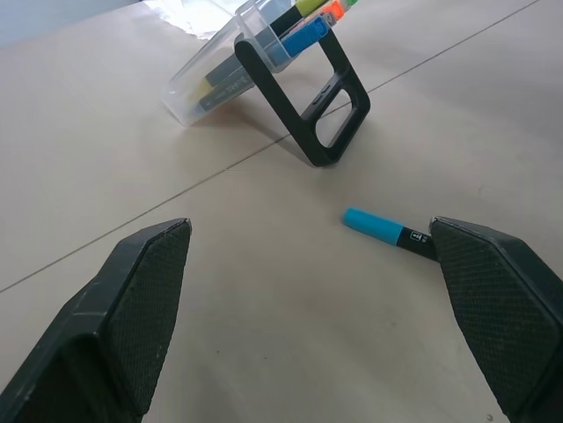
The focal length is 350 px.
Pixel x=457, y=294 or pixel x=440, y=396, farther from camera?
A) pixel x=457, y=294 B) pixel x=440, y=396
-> B
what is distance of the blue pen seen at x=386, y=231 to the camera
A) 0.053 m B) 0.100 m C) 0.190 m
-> C
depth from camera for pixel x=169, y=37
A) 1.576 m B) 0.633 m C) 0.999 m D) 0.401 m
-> D
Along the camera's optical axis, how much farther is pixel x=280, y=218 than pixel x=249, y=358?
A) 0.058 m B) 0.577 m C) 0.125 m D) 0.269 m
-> A
